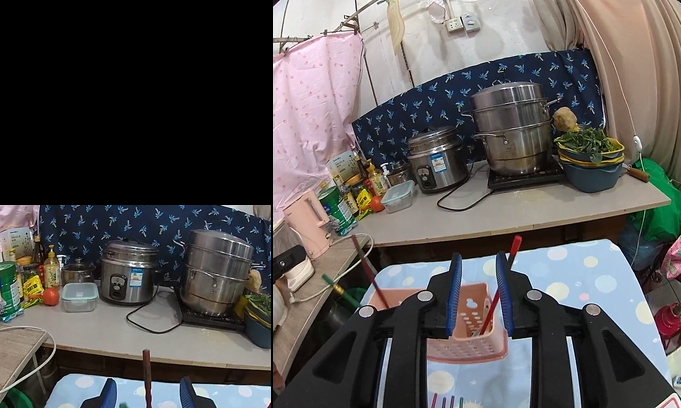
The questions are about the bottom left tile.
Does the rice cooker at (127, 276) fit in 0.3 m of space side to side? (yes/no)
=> yes
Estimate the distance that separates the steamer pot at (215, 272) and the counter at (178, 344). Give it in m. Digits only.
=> 0.292
